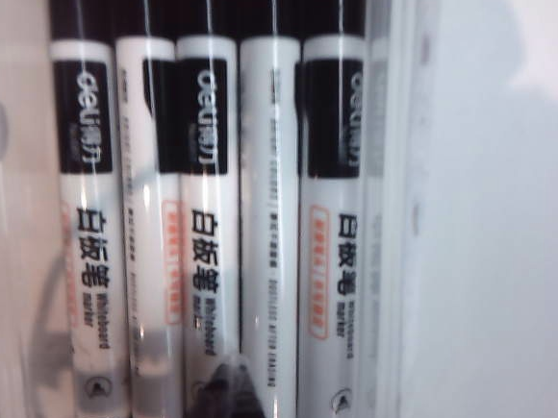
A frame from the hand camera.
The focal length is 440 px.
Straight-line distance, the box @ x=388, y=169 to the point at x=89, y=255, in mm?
about 78mm
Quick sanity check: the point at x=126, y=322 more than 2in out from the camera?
yes
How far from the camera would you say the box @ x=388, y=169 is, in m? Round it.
about 0.11m
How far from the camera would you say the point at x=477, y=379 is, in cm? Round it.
about 13cm
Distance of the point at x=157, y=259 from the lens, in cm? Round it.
about 11cm
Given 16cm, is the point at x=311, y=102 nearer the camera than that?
yes
